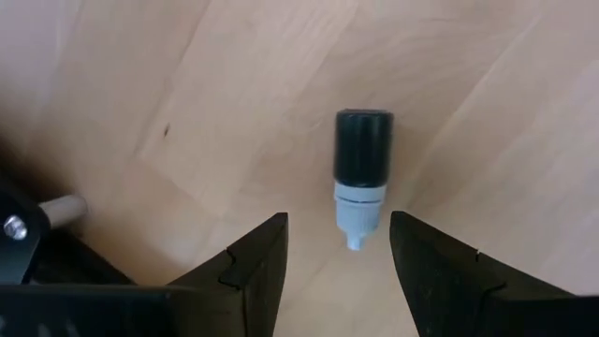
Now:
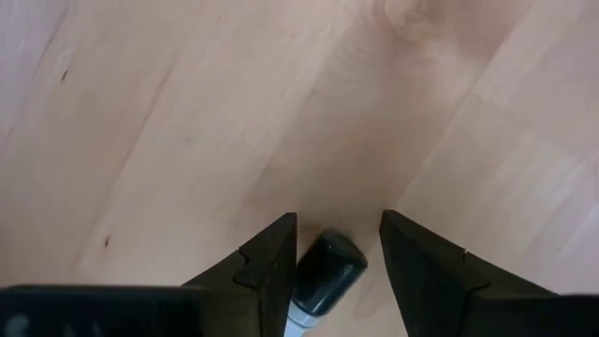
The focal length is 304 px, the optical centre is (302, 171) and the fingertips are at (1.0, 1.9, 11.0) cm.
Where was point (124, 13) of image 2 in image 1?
out of view
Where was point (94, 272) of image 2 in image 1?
[153, 161]
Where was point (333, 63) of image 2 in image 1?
out of view
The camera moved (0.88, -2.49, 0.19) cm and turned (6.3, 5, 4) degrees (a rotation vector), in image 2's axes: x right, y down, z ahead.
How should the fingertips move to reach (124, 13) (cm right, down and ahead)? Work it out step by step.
Match in image 1: out of view, so can't triangulate
Depth ~ 10.0 cm
Right of the camera = (x - centre x) * depth / focal length = (124 - 302) * 10.0 / 304 = -5.9 cm
Down from the camera = (y - centre y) * depth / focal length = (13 - 171) * 10.0 / 304 = -5.2 cm
From the fingertips = (right, down, depth) - fingertips = (-5.9, -5.2, 10.0) - (1.0, 1.9, 11.0) = (-6.9, -7.1, -1.0) cm
Would the fingertips close on that exact spot? no
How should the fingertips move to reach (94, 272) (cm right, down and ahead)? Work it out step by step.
Match in image 1: (153, 161)
Lens distortion: small
Corrected for the turn = (153, 161) rotated by (-6.3, -5, -4) degrees = (119, 207)
Parallax in y = 207 - 272 = -65 px
Pixels from centre = 207 - 171 = 36 px
Depth = (focal length * move down - pixels from centre * move ahead) / parallax = (304 * (-2.49) - 36 * 0.19) / (-65) = (-756.96 - 6.84) / (-65) = -763.8 / (-65) = 11.8 cm
Right of the camera = (x - centre x) * depth / focal length = (94 - 302) * 11.8 / 304 = -8.1 cm
Down from the camera = (y - centre y) * depth / focal length = (272 - 171) * 11.8 / 304 = 3.9 cm
From the fingertips = (right, down, depth) - fingertips = (-8.1, 3.9, 11.8) - (1.0, 1.9, 11.0) = (-9.1, 2.0, 0.8) cm
Would the fingertips close on that exact spot? no
